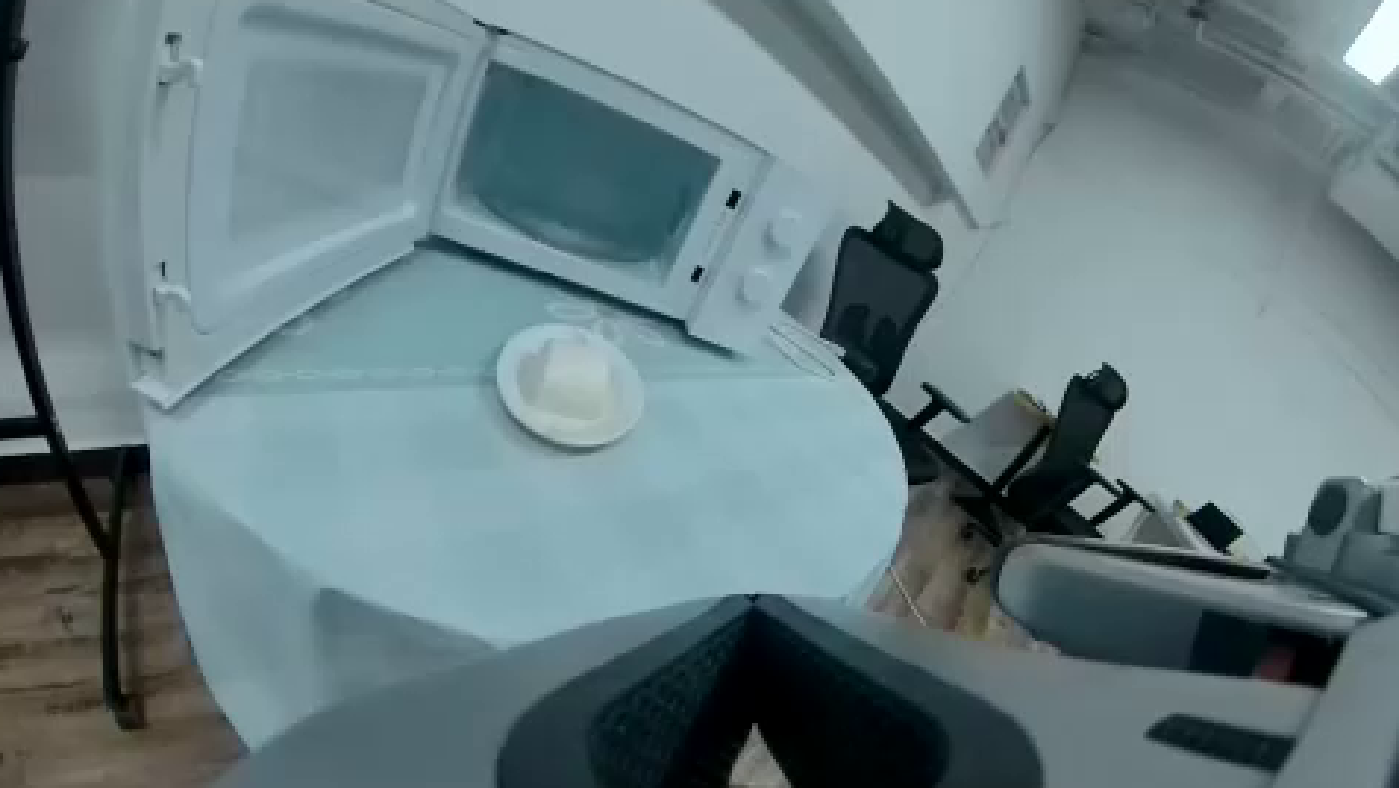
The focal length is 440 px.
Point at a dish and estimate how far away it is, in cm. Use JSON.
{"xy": [571, 386], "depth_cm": 32.4}
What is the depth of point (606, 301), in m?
0.560
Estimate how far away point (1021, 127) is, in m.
1.971
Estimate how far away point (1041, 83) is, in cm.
183.4
